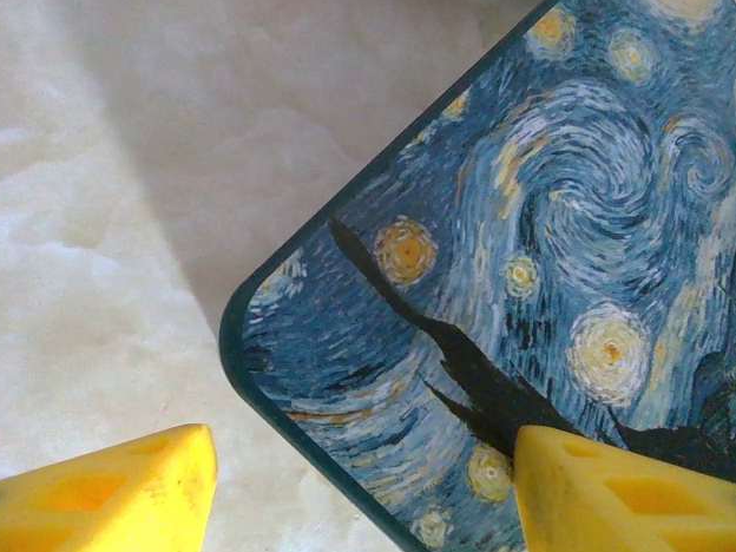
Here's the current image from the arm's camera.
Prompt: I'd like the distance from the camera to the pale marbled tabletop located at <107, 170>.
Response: About 14.5cm

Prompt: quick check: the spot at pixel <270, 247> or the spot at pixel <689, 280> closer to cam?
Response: The spot at pixel <689, 280>

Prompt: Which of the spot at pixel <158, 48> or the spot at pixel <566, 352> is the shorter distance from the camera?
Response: The spot at pixel <566, 352>

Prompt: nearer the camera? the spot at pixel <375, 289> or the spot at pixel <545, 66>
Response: The spot at pixel <375, 289>

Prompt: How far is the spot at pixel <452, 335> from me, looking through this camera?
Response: About 9.3cm

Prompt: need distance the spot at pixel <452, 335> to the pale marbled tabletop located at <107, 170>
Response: About 12.1cm

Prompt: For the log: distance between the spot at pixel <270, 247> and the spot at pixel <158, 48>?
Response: About 7.7cm

